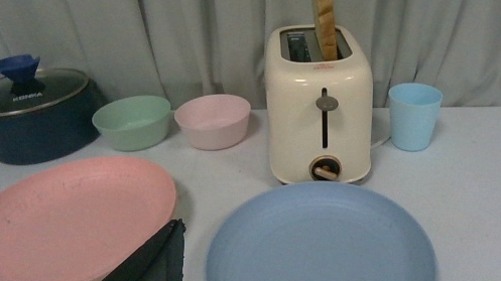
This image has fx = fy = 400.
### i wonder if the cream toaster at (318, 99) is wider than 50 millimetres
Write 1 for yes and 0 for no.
1

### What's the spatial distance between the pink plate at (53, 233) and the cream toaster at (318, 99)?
about 344 millimetres

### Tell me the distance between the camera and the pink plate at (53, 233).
about 463 millimetres

